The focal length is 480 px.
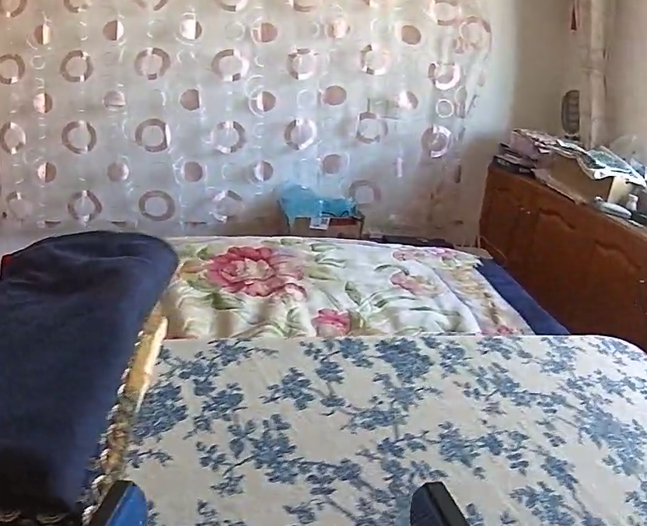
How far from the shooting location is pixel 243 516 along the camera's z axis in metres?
0.235

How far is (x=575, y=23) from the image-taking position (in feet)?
6.159

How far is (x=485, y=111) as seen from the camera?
215.9 cm

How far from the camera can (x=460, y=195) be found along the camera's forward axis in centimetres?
227.8

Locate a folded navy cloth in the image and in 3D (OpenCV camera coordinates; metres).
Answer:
[21, 379], at (-0.155, 0.053, 0.206)

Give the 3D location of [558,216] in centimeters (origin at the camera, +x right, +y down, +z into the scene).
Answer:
(96.1, -23.0, 180.5)

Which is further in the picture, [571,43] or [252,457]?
[571,43]

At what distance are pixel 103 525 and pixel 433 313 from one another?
109.2 cm

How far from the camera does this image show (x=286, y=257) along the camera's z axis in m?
1.333

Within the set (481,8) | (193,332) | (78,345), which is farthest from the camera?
(481,8)

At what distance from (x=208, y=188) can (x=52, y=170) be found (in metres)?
0.696

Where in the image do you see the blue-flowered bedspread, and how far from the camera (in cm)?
(363, 457), 29.4 cm

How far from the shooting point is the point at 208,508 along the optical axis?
0.236 m

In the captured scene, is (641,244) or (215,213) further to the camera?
(215,213)

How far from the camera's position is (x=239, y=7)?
177.9cm

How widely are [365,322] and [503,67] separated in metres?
1.734

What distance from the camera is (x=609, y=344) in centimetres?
48.6

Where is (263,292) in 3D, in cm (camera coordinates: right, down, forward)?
(-14.2, 6.8, 112.9)

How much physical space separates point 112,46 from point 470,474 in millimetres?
2005
